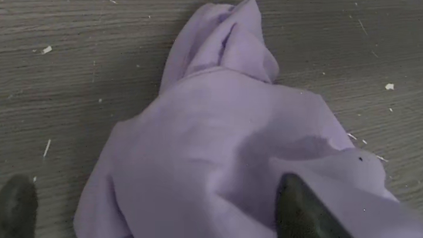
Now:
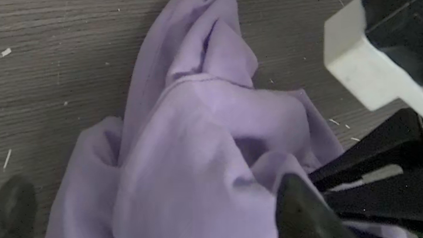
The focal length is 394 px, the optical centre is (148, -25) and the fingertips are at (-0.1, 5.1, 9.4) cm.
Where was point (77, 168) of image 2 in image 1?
[107, 159]
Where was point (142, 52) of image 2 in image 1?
[171, 56]
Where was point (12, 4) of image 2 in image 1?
[53, 6]
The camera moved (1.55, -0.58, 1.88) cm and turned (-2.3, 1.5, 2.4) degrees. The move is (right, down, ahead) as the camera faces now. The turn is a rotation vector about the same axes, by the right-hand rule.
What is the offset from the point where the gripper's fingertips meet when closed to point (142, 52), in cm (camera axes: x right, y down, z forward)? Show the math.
Same point in image 1: (171, 56)
Lens distortion: small
Corrected for the turn = (171, 56) rotated by (2.3, -1.5, -2.4) degrees = (164, 39)
Disparity in x = 164 - 142 = 22 px
Pixels from centre = 164 - 148 = 16 px
Depth = (focal length * move right - pixels from centre * move ahead) / disparity = (394 * 1.55 - 16 * 1.88) / 22 = (610.7 - 30.08) / 22 = 580.62 / 22 = 26.4 cm
Right of the camera ~ -0.4 cm
Down from the camera ~ 4.8 cm
Offset = (right, down, depth) - fingertips = (-0.4, 4.8, 26.4) - (-0.1, 5.1, 9.4) = (-0.3, -0.3, 17.0) cm
Between the fingers? no
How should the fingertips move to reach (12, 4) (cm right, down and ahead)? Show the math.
Same point in image 1: (53, 6)
Lens distortion: small
Corrected for the turn = (53, 6) rotated by (2.3, -1.5, -2.4) degrees = (43, -6)
Disparity in x = 43 - 12 = 31 px
Pixels from centre = 43 - 148 = -105 px
Depth = (focal length * move right - pixels from centre * move ahead) / disparity = (394 * 1.55 - (-105) * 1.88) / 31 = (610.7 - (-197.4)) / 31 = 808.1 / 31 = 26.1 cm
Right of the camera = (x - centre x) * depth / focal length = (12 - 148) * 26.1 / 394 = -9.0 cm
Down from the camera = (y - centre y) * depth / focal length = (4 - (-25)) * 26.1 / 394 = 1.9 cm
Offset = (right, down, depth) - fingertips = (-9.0, 1.9, 26.1) - (-0.1, 5.1, 9.4) = (-8.9, -3.2, 16.7) cm
Between the fingers? no
